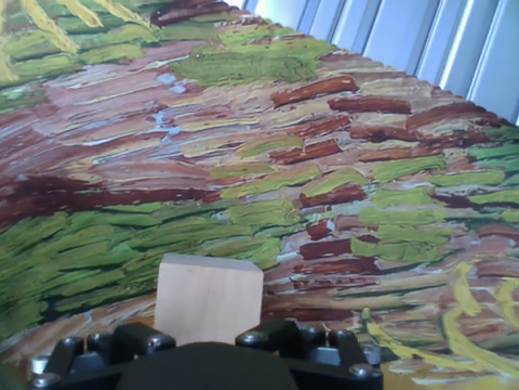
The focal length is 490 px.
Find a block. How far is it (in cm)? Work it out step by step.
Location: (209, 286)
Endpoints: (156, 297), (260, 307)
Span in the image = √((260 - 156)² + (307 - 297)²) = 104 px
Real span ≈ 5.9 cm
Depth = focal length · real span / span in the image = 490 · 5.9 / 104 = 27.8 cm
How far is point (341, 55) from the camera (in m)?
0.33
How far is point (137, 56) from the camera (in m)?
0.33
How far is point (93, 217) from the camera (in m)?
0.33
